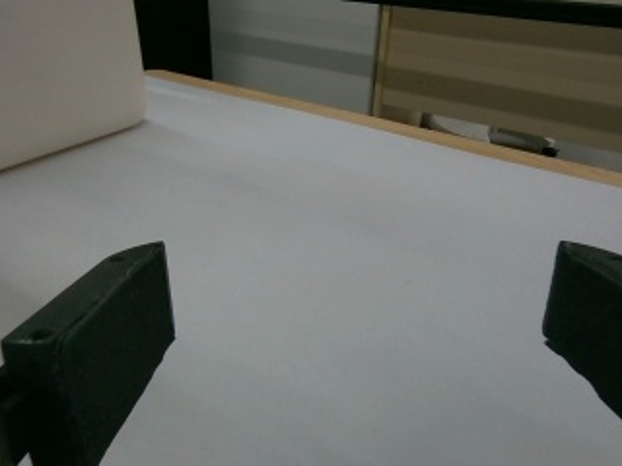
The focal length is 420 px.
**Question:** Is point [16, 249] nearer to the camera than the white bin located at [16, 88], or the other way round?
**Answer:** Point [16, 249], by the look of it.

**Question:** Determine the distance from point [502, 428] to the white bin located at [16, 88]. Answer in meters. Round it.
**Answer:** About 0.39 m, straight-line.

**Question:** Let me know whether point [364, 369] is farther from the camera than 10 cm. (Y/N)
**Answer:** Y.

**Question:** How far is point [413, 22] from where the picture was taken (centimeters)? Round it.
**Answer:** Around 137 cm.

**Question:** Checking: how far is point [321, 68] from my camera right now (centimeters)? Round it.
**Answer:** 159 cm, roughly.

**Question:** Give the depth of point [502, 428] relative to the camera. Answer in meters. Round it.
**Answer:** Roughly 0.17 m.

